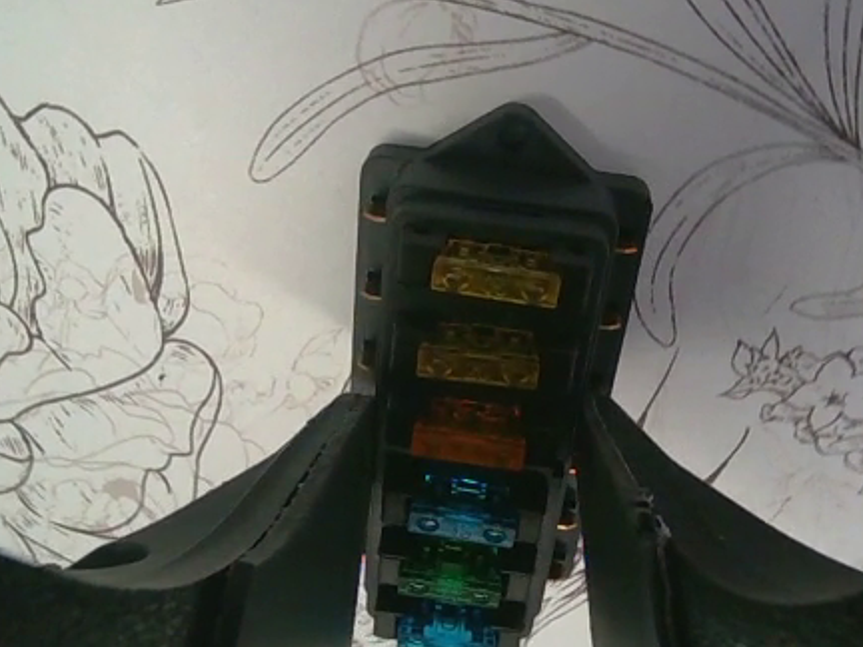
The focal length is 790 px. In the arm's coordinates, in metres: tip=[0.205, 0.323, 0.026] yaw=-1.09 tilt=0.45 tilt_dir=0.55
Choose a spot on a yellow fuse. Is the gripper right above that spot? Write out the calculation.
Yellow fuse: pixel (484, 270)
Where the gripper would land: (453, 415)
Error right in the picture ≈ 0.006 m
Error up in the picture ≈ 0.033 m
Picture right, in the arm's axes = (cos(yaw), sin(yaw)) = (cos(-1.09), sin(-1.09)) = (0.462, -0.887)
Picture up, in the arm's axes = (-sin(yaw), cos(yaw)) = (0.887, 0.462)
Move = error right · picture right + error up · picture up = 0.006 · (0.462, -0.887) + 0.033 · (0.887, 0.462) = (0.032, 0.010) m
Goal = tip + move = (0.205, 0.323) + (0.032, 0.010) = (0.237, 0.333) m
Length of the move = √(0.032² + 0.010²) = 0.034 m
Lined up (within 0.02 m)? 0.034 ≥ 0.02, so no
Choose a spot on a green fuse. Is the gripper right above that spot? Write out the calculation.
Green fuse: pixel (452, 574)
Where the gripper would land: (453, 415)
Error right in the picture ≈ 0.000 m
Error up in the picture ≈ -0.026 m
Picture right, in the arm's axes = (cos(yaw), sin(yaw)) = (cos(-1.09), sin(-1.09)) = (0.462, -0.887)
Picture up, in the arm's axes = (-sin(yaw), cos(yaw)) = (0.887, 0.462)
Move = error right · picture right + error up · picture up = 0.000 · (0.462, -0.887) + (-0.026) · (0.887, 0.462) = (-0.023, -0.012) m
Goal = tip + move = (0.205, 0.323) + (-0.023, -0.012) = (0.182, 0.311) m
Length of the move = √((-0.023)² + (-0.012)²) = 0.026 m
Lined up (within 0.02 m)? 0.026 ≥ 0.02, so no
